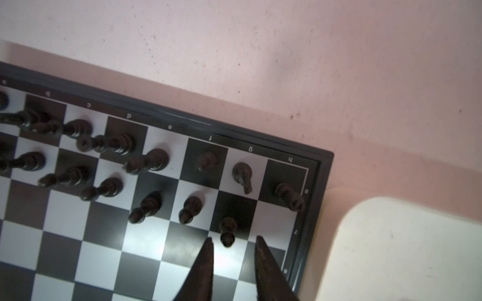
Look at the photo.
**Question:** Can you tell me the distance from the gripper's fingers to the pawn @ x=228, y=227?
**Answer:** 0.6 inches

